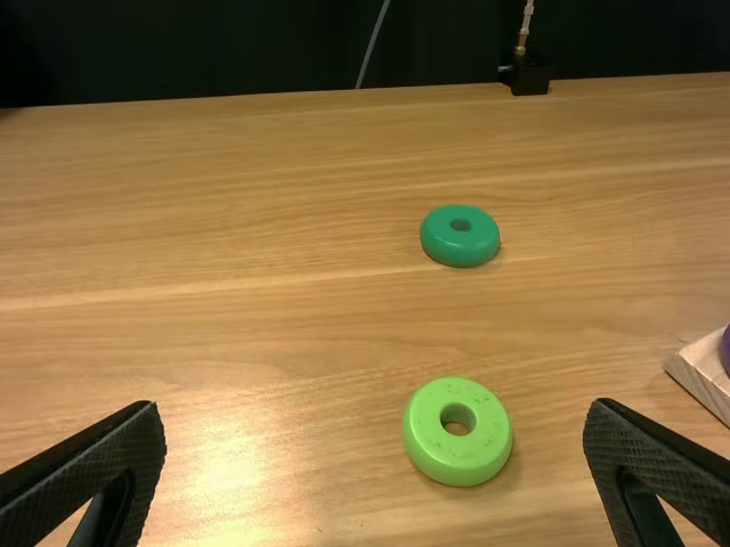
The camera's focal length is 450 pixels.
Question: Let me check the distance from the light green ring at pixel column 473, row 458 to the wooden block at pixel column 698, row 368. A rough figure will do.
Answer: 136 mm

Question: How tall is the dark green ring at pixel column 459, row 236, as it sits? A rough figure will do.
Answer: 20 mm

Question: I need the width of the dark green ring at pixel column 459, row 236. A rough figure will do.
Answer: 56 mm

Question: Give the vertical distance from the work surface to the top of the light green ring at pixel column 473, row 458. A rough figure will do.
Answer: 20 mm

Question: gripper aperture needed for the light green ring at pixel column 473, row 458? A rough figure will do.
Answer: 49 mm

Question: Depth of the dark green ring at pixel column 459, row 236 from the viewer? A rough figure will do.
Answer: 315 mm

